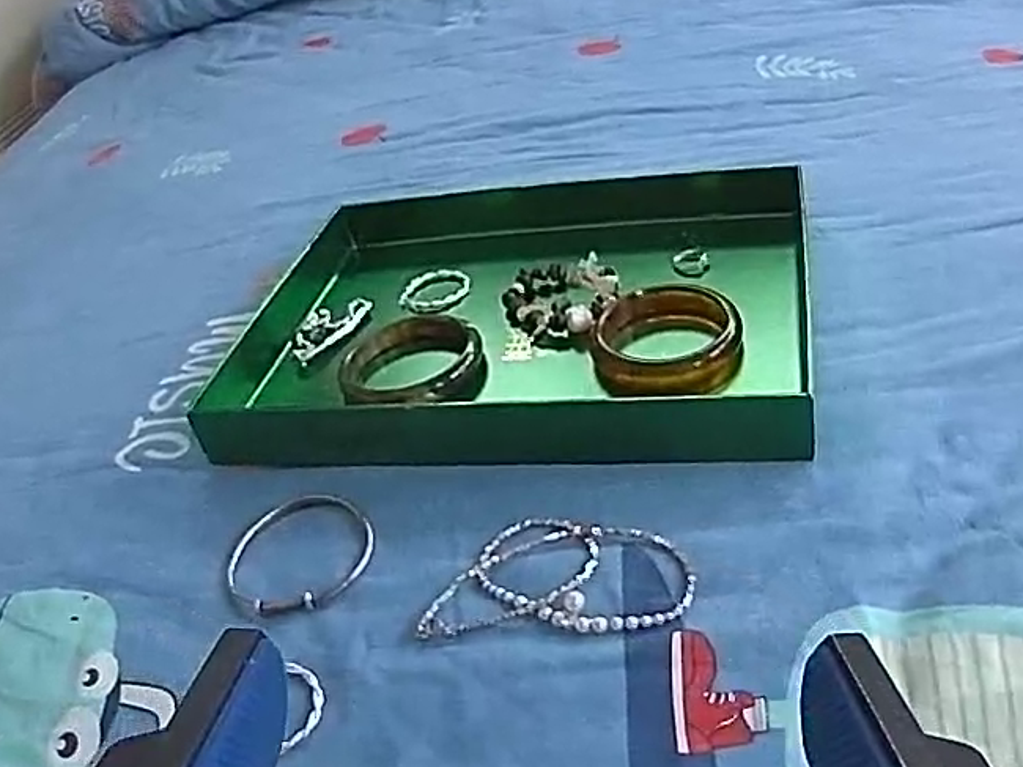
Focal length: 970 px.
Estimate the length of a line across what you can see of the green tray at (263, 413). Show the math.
Actual size: about 30.8 cm
Opposite edges: (248, 328), (806, 312)
Apparent size = sqrt((806 - 248)^2 + (328 - 312)^2) = 558 px
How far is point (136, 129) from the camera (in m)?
1.05
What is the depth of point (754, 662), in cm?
33.1
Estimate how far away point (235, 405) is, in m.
0.51
